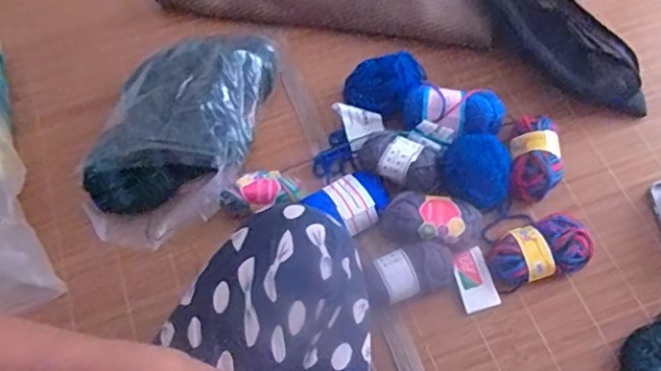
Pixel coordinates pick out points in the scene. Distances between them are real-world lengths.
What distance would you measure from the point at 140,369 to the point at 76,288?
0.358m

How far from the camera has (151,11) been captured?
89.3 centimetres

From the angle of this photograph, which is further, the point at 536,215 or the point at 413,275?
the point at 536,215

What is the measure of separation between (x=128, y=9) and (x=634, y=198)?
0.759 m

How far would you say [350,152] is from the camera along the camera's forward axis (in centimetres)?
72.7

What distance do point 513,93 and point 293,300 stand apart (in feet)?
1.492

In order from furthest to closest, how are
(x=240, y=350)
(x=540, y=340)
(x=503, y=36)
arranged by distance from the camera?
(x=503, y=36) → (x=540, y=340) → (x=240, y=350)

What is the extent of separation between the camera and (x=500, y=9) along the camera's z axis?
79.8cm

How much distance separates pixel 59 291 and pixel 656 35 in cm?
84.3

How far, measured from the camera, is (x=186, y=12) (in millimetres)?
873

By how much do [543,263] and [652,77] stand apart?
1.090ft

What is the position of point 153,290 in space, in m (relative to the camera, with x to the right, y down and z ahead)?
(-0.206, 0.123, 0.671)

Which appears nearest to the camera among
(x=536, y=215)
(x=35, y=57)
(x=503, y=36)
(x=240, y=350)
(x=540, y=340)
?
(x=240, y=350)

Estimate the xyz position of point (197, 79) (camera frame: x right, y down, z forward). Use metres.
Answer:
(-0.158, -0.126, 0.706)

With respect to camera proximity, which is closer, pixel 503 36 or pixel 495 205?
pixel 495 205

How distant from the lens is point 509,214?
2.229 ft

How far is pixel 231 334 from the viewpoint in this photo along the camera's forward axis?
0.486 metres

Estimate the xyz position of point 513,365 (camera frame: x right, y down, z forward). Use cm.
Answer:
(19.6, 19.3, 59.7)

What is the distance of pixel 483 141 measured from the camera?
2.192 ft

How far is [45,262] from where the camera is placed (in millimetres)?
681

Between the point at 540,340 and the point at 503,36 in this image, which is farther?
the point at 503,36

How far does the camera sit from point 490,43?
79.5 centimetres

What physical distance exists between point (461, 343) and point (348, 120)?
0.998 ft
